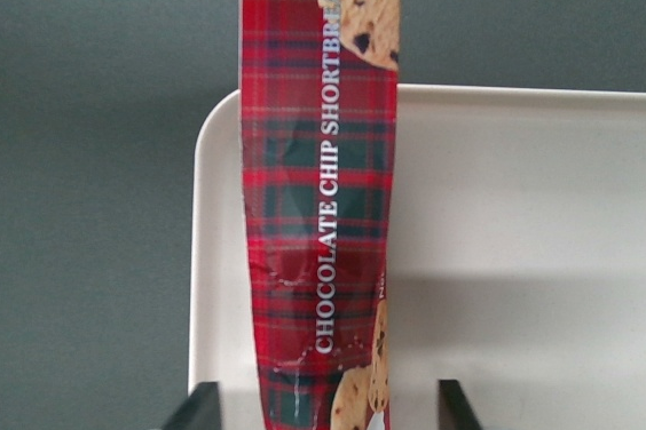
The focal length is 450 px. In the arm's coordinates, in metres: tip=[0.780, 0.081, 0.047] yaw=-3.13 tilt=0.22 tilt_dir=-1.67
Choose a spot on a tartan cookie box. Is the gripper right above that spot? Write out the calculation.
Tartan cookie box: pixel (321, 252)
Going straight down, the gripper lands at: (325, 388)
Error right in the picture ≈ 0.002 m
Error up in the picture ≈ 0.049 m
Picture right, in the arm's axes = (cos(yaw), sin(yaw)) = (cos(-3.13), sin(-3.13)) = (-1.000, -0.012)
Picture up, in the arm's axes = (-sin(yaw), cos(yaw)) = (0.012, -1.000)
Move = error right × picture right + error up × picture up = 0.002 × (-1.000, -0.012) + 0.049 × (0.012, -1.000) = (-0.001, -0.049) m
Target = tip + move = (0.780, 0.081) + (-0.001, -0.049) = (0.779, 0.032) m
Length of the move = √((-0.001)² + (-0.049)²) = 0.049 m
Lined up (within 0.02 m)? 0.049 ≥ 0.02, so no
